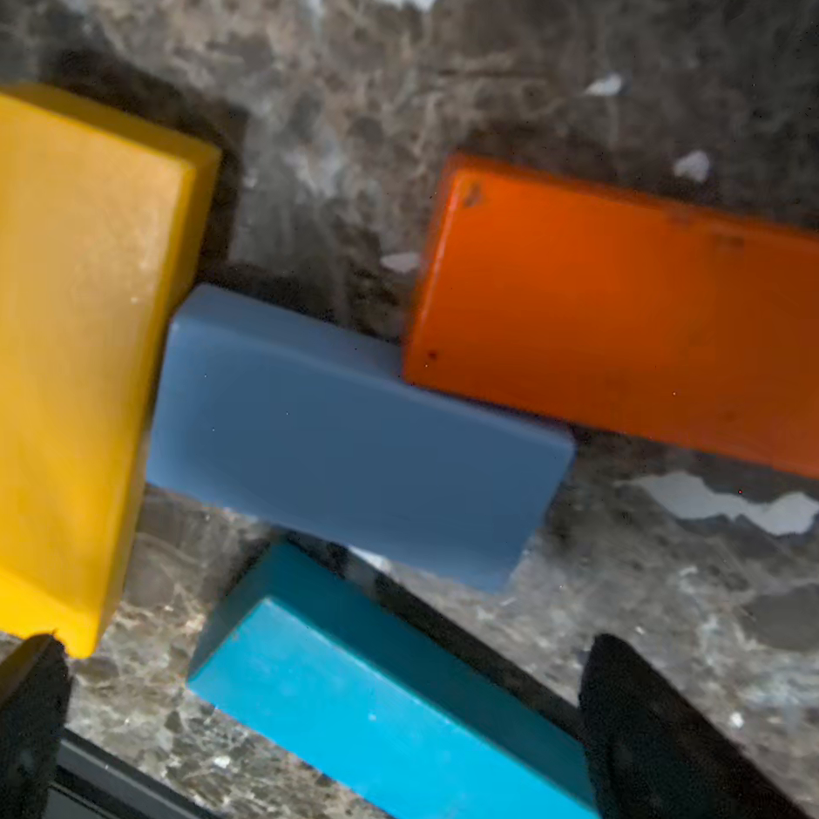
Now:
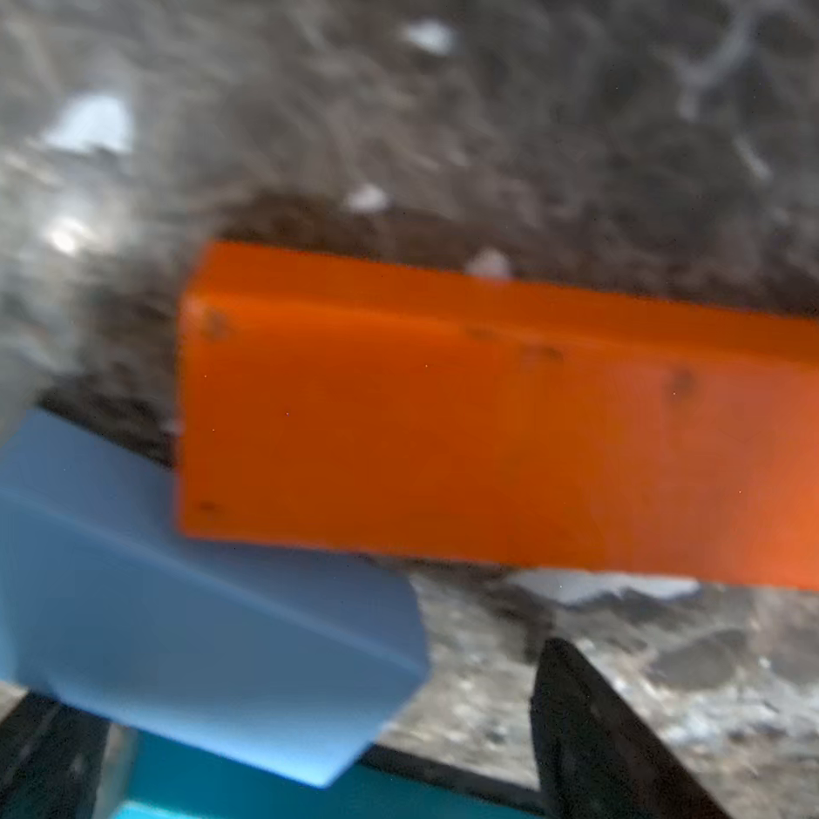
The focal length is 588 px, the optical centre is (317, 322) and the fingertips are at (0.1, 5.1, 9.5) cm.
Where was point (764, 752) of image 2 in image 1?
out of view
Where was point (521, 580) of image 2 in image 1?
[646, 484]
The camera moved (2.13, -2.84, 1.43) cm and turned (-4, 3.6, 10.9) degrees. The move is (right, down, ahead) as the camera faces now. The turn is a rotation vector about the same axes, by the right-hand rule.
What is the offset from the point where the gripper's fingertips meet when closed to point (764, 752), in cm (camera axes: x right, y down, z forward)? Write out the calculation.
In image 1: out of view, so can't triangulate
Estimated depth ≈ 11.3 cm
Right of the camera ≈ 8.6 cm
Down from the camera ≈ 7.7 cm
From the fingertips = (right, down, depth) − fingertips = (8.6, 7.7, 11.3) − (0.1, 5.1, 9.5) = (8.5, 2.6, 1.8) cm
Between the fingers? no
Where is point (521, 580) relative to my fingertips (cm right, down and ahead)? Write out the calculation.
In image 1: (646, 484)
Lens distortion: small
Without the rotation = (646, 484) rotated by (4, -3.6, -10.9) degrees = (615, 378)
Shift in y = 378 − 580 = -202 px
Pixels from centre = 378 − 322 = 56 px
Depth = (focal length × move down − pixels from centre × move ahead) / shift = (588 × (-2.84) − 56 × 1.43) / (-202) = (-1669.92 − 80.08) / (-202) = -1750 / (-202) = 8.7 cm
Right of the camera ≈ 3.0 cm
Down from the camera ≈ 3.5 cm
From the fingertips = (right, down, depth) − fingertips = (3.0, 3.5, 8.7) − (0.1, 5.1, 9.5) = (2.9, -1.6, -0.8) cm
Between the fingers? maybe
